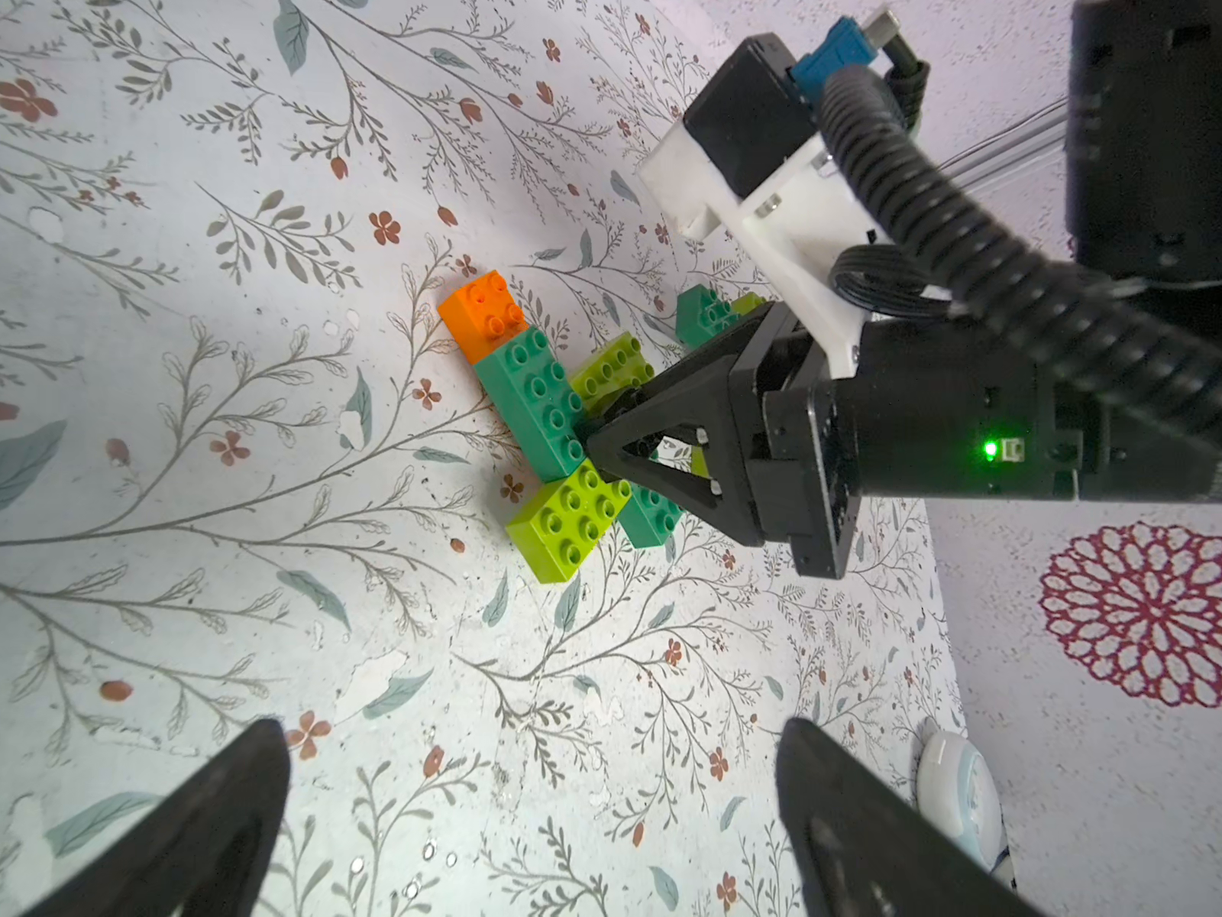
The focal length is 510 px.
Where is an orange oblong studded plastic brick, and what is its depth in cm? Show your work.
Position in the image: (480, 313)
Edges: (452, 335), (512, 299)
Size in pixels = sqrt((512 - 452)**2 + (335 - 299)**2) = 70 px
True size ~ 3.2 cm
Distance = focal length * true size / size in pixels = 510 * 3.2 / 70 = 23.3 cm
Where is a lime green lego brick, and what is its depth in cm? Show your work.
Position in the image: (557, 529)
Edges: (528, 563), (603, 481)
Size in pixels = sqrt((603 - 528)**2 + (563 - 481)**2) = 111 px
True size ~ 4.8 cm
Distance = focal length * true size / size in pixels = 510 * 4.8 / 111 = 22.1 cm
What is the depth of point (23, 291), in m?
0.16
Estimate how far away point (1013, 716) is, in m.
0.60
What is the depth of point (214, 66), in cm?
21.4
